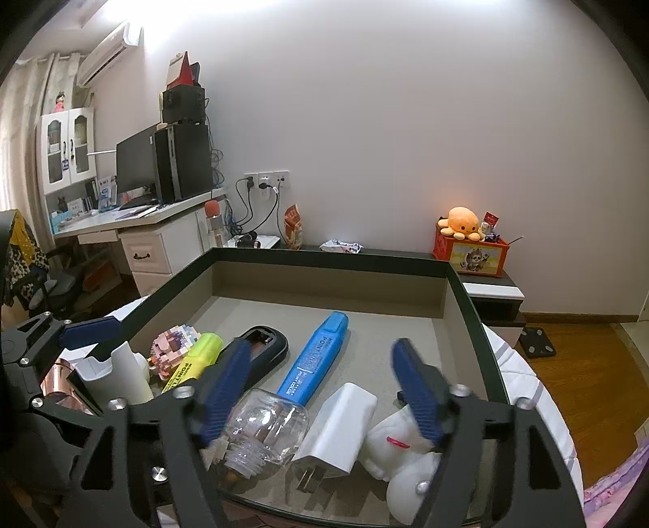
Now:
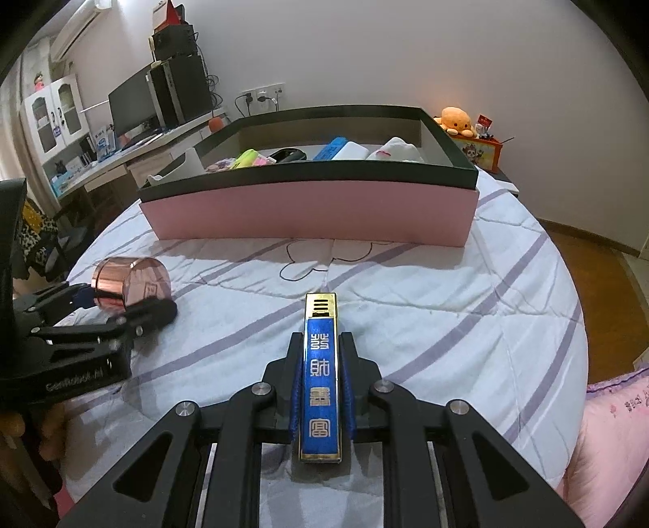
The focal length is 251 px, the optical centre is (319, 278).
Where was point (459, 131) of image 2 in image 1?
[466, 235]
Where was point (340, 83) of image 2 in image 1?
[346, 177]
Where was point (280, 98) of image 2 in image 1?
[282, 187]
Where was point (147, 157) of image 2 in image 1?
[138, 231]
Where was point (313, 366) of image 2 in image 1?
out of view
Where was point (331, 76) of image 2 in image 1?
[337, 168]
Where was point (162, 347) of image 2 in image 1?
out of view
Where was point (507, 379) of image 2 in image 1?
out of view
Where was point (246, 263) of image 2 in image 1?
out of view
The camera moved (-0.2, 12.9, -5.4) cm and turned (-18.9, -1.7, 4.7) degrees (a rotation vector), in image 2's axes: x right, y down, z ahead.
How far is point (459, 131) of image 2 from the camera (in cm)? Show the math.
In image 1: (466, 235)
Lens distortion: too large to triangulate
Depth ≈ 80.6 cm
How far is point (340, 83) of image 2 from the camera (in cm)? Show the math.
In image 1: (346, 177)
Lens distortion: too large to triangulate
Depth ≈ 92.5 cm
